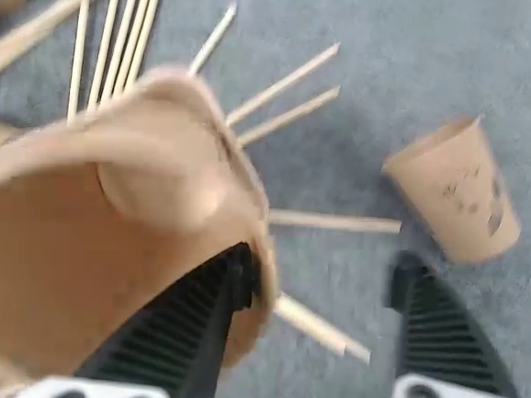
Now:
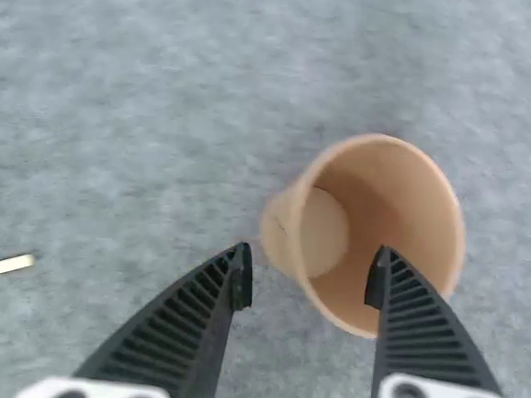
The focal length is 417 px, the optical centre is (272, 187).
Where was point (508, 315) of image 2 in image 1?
out of view
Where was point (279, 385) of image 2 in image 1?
[526, 354]
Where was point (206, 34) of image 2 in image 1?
[524, 114]
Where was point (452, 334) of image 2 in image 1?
on the gripper
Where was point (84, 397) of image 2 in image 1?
on the gripper
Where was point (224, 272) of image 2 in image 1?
on the gripper
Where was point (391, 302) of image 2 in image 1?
on the gripper
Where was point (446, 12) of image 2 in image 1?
out of view
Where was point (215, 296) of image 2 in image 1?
on the gripper
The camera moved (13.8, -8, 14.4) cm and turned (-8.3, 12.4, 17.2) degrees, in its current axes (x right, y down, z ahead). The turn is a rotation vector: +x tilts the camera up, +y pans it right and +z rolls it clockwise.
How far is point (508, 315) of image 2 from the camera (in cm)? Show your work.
Same point in image 1: out of view, so can't triangulate
Depth ~ 27.0 cm
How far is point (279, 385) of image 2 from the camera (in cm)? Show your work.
Same point in image 1: (526, 354)
Lens distortion: small
Corrected for the turn = (526, 354) rotated by (8.3, -12.4, -17.2) degrees = (434, 217)
Parallax in y = 217 - 385 = -168 px
Pixels from centre = 217 - 187 = 30 px
Depth = (focal length * move down - pixels from centre * move ahead) / parallax = (417 * (-8) - 30 * 14.4) / (-168) = (-3336 - 432) / (-168) = -3768 / (-168) = 22.4 cm
